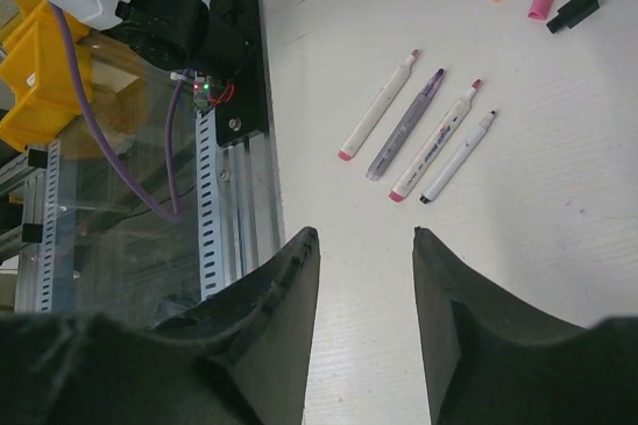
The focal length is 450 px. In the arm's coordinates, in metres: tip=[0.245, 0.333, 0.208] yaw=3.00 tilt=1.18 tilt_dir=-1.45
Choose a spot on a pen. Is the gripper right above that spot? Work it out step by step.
Pen: at (422, 101)
Where the gripper would land: (518, 262)
Offset right in the image ≈ -0.063 m
Offset up in the image ≈ 0.126 m
Image right, in the arm's axes = (cos(yaw), sin(yaw)) = (cos(3.00), sin(3.00)) = (-0.990, 0.141)
Image up, in the arm's axes = (-sin(yaw), cos(yaw)) = (-0.141, -0.990)
Move = offset right · image right + offset up · image up = -0.063 · (-0.990, 0.141) + 0.126 · (-0.141, -0.990) = (0.045, -0.134) m
Target = tip + move = (0.245, 0.333) + (0.045, -0.134) = (0.290, 0.199) m
Length of the move = √(0.045² + (-0.134)²) = 0.141 m
Lined up (within 0.02 m)? 0.141 ≥ 0.02, so no
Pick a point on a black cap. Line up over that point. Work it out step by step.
Black cap: at (585, 5)
Where the gripper would land: (518, 262)
Offset right in the image ≈ 0.060 m
Offset up in the image ≈ 0.167 m
Image right, in the arm's axes = (cos(yaw), sin(yaw)) = (cos(3.00), sin(3.00)) = (-0.990, 0.141)
Image up, in the arm's axes = (-sin(yaw), cos(yaw)) = (-0.141, -0.990)
Move = offset right · image right + offset up · image up = 0.060 · (-0.990, 0.141) + 0.167 · (-0.141, -0.990) = (-0.083, -0.157) m
Target = tip + move = (0.245, 0.333) + (-0.083, -0.157) = (0.162, 0.176) m
Length of the move = √((-0.083)² + (-0.157)²) = 0.178 m
Already lined up (within 0.02 m)? 0.178 ≥ 0.02, so no
